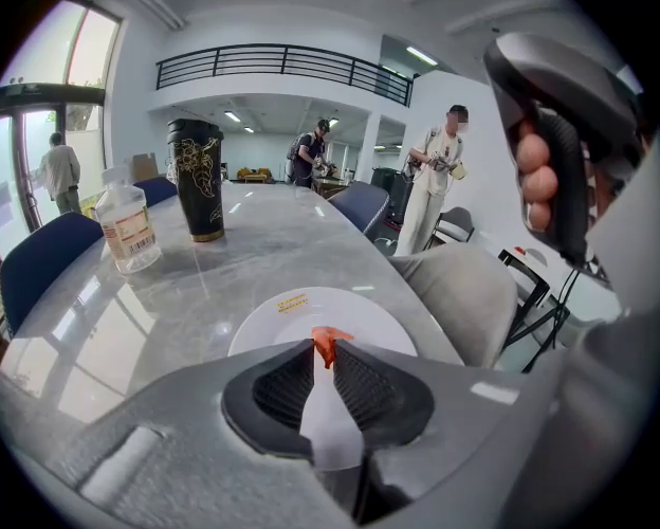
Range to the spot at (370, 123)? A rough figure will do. 2.98 m
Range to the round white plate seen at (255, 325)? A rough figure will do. 0.13 m
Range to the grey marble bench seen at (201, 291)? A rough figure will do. 0.16 m
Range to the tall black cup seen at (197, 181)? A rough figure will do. 0.19 m
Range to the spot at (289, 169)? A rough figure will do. 1.99 m
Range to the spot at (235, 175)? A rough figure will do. 6.02 m
